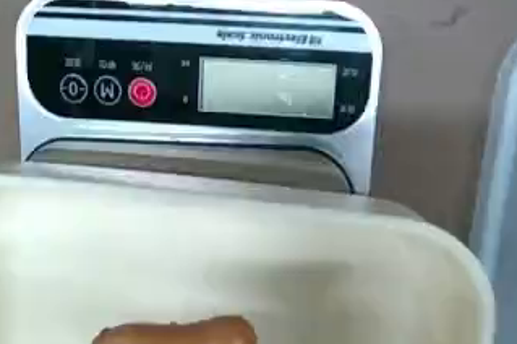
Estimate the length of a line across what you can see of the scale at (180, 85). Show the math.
Real size ≈ 14.6 cm
Edges: (18, 68), (376, 100)
Size in the image = √((376 - 18)² + (100 - 68)²) = 359 px
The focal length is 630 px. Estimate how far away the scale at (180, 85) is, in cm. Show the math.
Depth = focal length × real size / size in the image = 630 × 14.6 / 359 = 25.6 cm
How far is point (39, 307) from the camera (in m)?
0.254
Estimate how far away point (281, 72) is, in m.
0.248
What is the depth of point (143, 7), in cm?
24.7
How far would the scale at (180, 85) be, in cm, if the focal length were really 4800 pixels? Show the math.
Depth = focal length × real size / size in the image = 4800 × 14.6 / 359 = 195.2 cm
